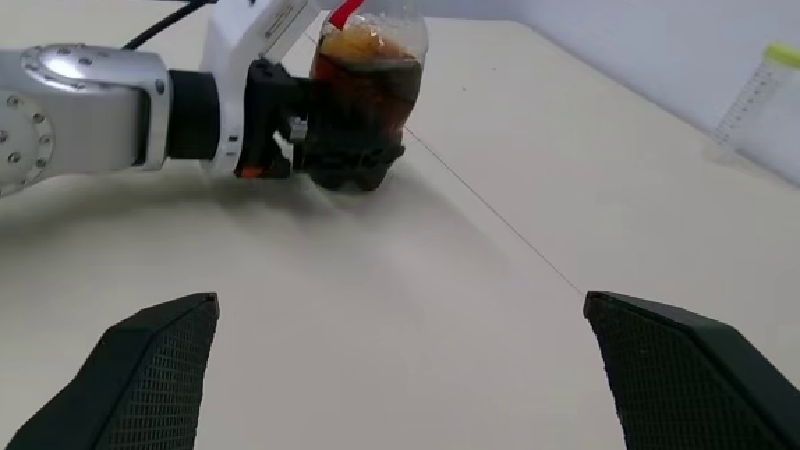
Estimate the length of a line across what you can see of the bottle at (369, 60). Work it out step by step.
True span ≈ 6.6 cm
Edge pixels: (316, 49), (421, 71)
Span in pixels = √((421 − 316)² + (71 − 49)²) = 107 px
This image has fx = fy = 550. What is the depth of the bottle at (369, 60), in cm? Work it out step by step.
Depth = focal length × true span / span in pixels = 550 × 6.6 / 107 = 33.9 cm
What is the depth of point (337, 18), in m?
0.313
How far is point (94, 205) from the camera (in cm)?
30.1
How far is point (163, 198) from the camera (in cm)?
31.9
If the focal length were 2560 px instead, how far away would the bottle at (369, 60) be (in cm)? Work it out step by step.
Depth = focal length × true span / span in pixels = 2560 × 6.6 / 107 = 157.9 cm
